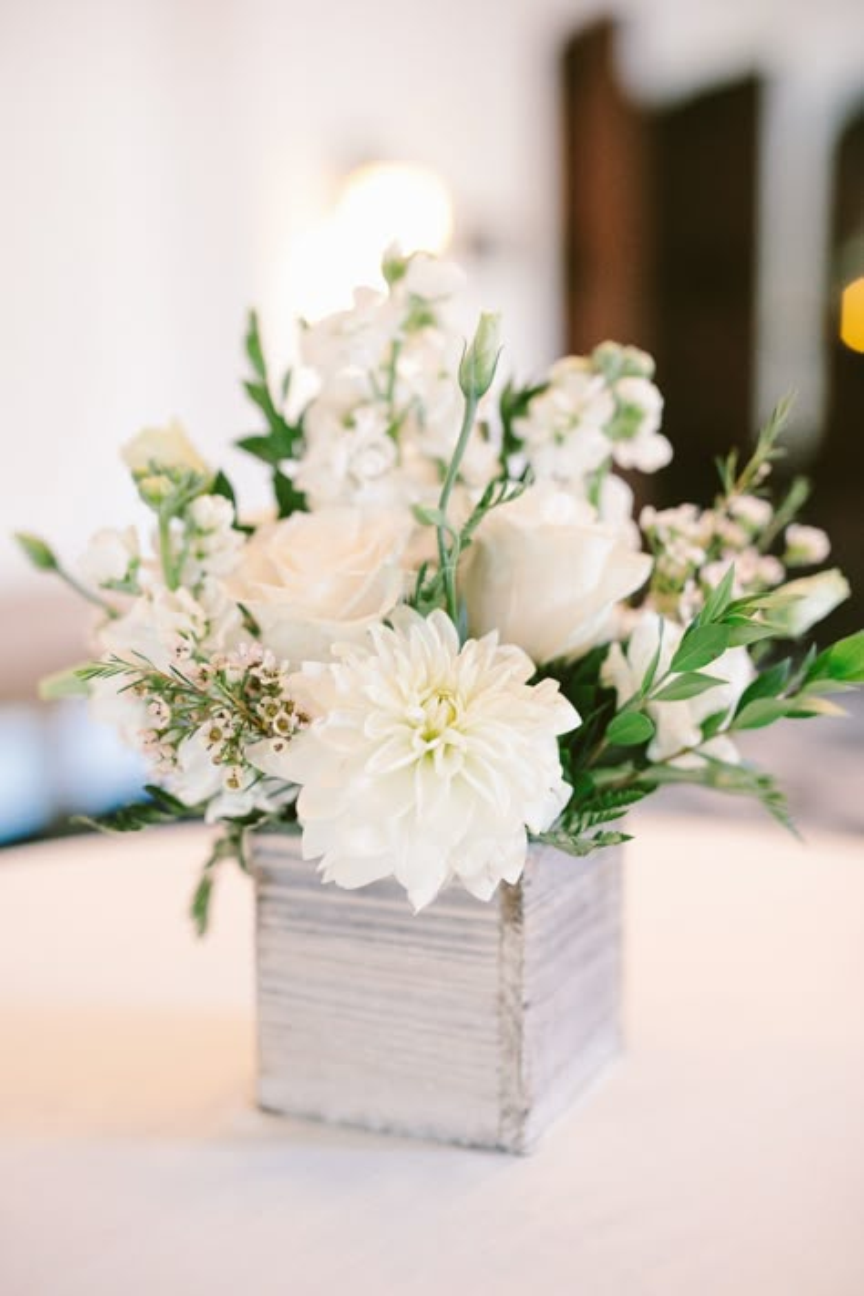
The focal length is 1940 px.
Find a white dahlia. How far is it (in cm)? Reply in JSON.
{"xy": [423, 761], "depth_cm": 74.0}
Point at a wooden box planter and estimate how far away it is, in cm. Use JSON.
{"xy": [436, 997], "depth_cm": 84.7}
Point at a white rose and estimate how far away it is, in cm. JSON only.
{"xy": [549, 575], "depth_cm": 80.2}
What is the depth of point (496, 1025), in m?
0.840
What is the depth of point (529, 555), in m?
0.800
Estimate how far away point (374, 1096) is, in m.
0.870
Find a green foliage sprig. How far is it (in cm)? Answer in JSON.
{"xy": [276, 423], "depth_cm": 90.2}
